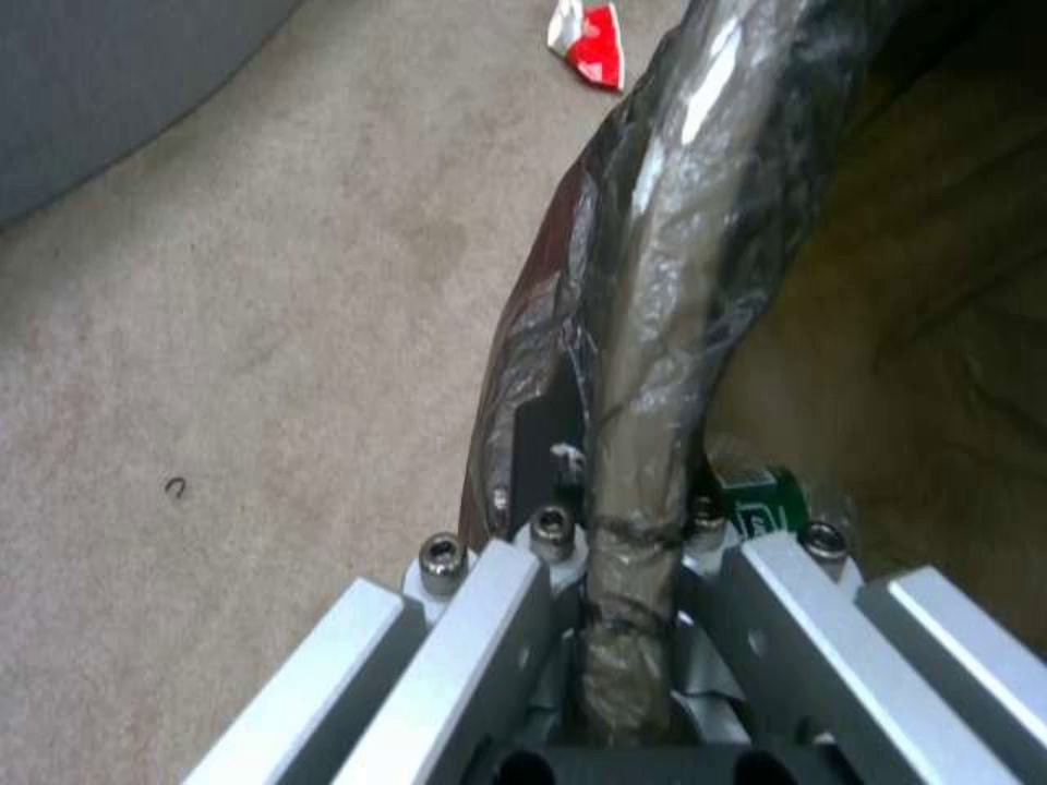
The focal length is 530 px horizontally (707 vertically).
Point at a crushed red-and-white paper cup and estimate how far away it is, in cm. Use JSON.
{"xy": [584, 36], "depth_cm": 72.3}
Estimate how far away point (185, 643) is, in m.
0.35
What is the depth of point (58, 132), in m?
0.50
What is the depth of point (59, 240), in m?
0.50
